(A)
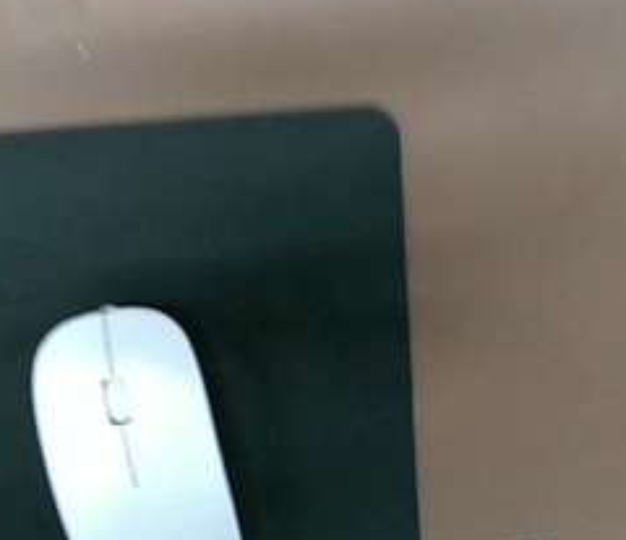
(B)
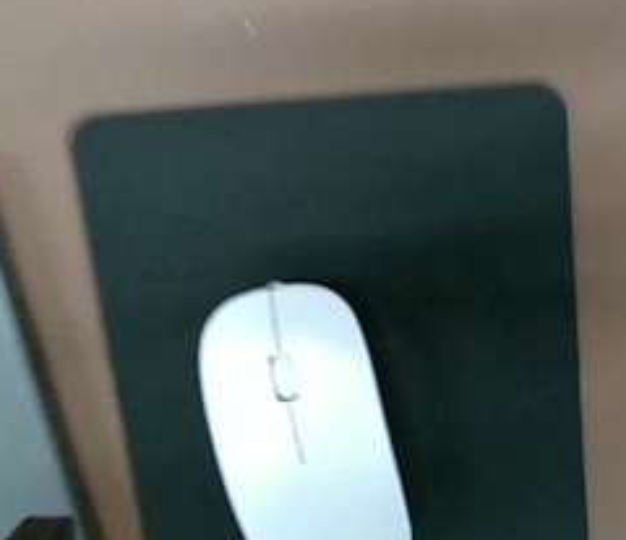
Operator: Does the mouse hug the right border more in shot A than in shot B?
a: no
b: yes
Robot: a
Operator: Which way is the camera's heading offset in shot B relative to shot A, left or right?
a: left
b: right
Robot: a
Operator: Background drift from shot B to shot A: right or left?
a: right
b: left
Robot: b
